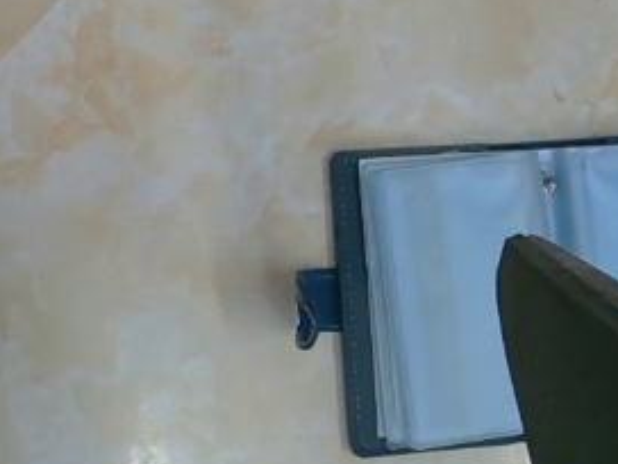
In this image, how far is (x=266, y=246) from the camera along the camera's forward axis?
34.1 cm

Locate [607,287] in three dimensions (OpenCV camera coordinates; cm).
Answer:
(3.5, 0.6, 12.1)

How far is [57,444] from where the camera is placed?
0.325m

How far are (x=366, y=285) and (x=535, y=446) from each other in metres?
0.206

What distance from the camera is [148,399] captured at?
33.2 centimetres

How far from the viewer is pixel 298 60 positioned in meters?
0.344

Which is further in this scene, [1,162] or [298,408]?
[298,408]

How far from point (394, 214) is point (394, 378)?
5.5 centimetres

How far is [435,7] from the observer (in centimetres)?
35.6

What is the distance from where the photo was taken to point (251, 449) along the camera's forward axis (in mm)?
339

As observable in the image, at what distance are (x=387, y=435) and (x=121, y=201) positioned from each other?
11.9cm

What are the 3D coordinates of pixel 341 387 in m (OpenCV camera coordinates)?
(0.010, 0.053, 0.346)

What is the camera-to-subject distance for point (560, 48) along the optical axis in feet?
1.200

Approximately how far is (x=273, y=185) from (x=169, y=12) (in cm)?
7.0

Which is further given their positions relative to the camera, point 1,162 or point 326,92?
point 326,92

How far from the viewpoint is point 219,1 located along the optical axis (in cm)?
33.8

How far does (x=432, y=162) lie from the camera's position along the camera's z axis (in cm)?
34.9

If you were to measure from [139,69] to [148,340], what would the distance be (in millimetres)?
92

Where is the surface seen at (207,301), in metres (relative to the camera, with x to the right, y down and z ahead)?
(-0.035, 0.023, 0.336)

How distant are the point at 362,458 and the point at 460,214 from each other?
89 mm
